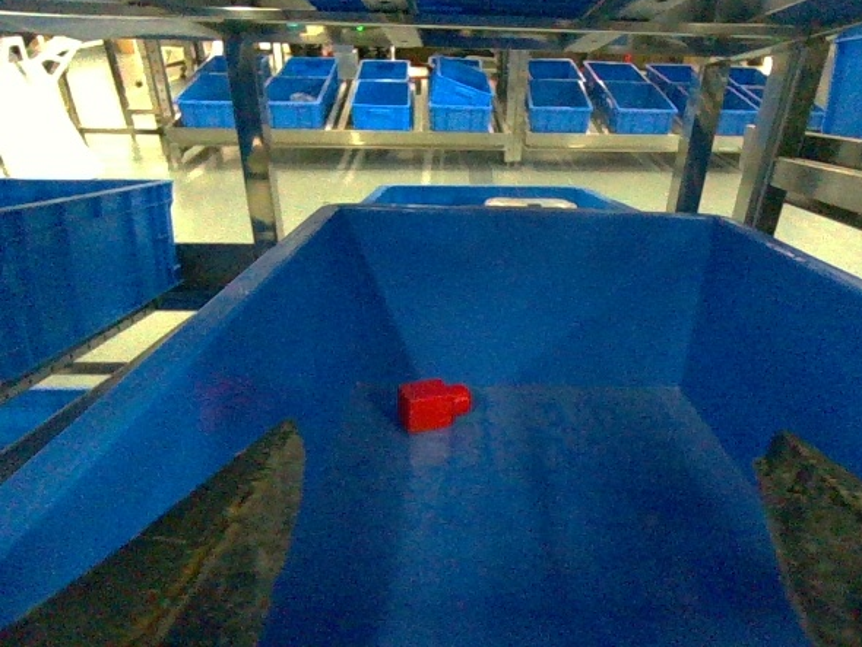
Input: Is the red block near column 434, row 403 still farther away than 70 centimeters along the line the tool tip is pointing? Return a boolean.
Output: False
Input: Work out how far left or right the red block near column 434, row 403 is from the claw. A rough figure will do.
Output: Left 5 centimeters.
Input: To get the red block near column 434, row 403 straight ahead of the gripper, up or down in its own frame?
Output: Down.
